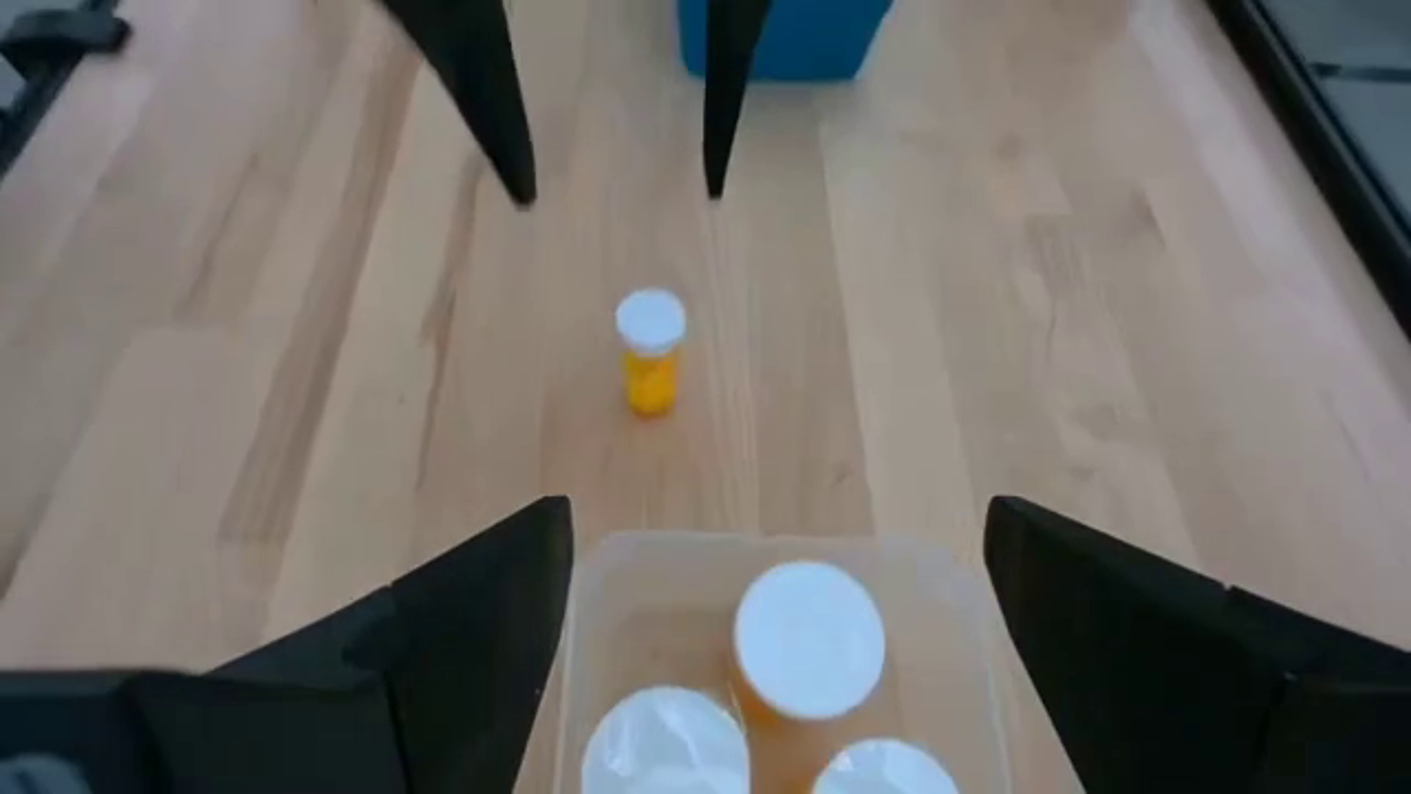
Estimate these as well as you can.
**Question:** Pulling a blind down over this picture from the top, which disappears first: the pale amber medicine bottle at [649, 309] or the round white cap at [810, 638]?
**Answer:** The pale amber medicine bottle

**Question:** To drag a selection box from the center of the pale amber medicine bottle at [649, 309] to the center of the round white cap at [810, 638] in top-origin pixel coordinates, would the y displacement be negative or positive?
**Answer:** Positive

